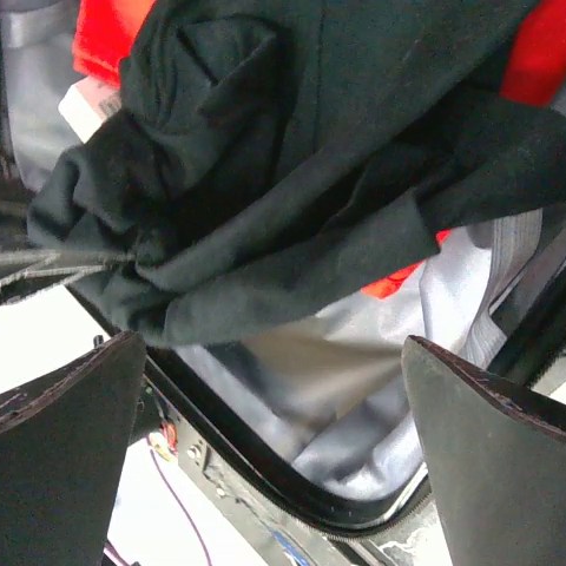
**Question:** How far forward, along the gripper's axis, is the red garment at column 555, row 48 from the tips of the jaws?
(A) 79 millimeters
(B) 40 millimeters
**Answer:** A

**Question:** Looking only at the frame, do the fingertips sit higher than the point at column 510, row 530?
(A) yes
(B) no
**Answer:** A

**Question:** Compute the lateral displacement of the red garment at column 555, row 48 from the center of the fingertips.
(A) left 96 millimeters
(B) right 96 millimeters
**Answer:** B

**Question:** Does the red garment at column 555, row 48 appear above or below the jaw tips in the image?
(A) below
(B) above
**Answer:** B

